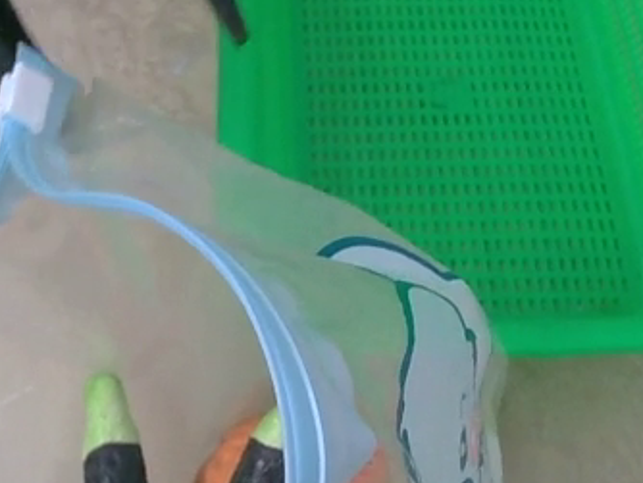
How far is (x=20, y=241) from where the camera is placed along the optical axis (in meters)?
0.388

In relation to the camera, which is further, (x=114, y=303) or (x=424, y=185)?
(x=424, y=185)

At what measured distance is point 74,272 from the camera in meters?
0.384

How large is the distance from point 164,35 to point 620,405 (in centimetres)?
34.0

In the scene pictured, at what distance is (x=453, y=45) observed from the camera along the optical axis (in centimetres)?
48.3

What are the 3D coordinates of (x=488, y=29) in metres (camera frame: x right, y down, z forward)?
(0.104, -0.133, 0.490)

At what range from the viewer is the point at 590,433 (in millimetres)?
387

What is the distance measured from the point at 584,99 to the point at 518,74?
0.042 metres

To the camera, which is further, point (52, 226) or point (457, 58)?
point (457, 58)

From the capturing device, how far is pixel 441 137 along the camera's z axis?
1.482ft

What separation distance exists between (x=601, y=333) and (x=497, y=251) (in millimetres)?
123

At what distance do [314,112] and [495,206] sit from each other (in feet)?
0.387

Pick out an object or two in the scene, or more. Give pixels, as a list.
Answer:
- pale blue zipper (282,347)

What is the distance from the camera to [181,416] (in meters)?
0.368

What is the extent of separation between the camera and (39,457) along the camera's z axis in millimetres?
359

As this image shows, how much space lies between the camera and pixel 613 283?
420 mm

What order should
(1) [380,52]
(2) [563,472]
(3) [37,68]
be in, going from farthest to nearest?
(1) [380,52]
(2) [563,472]
(3) [37,68]

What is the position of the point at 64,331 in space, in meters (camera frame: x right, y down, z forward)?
(-0.133, 0.047, 0.381)
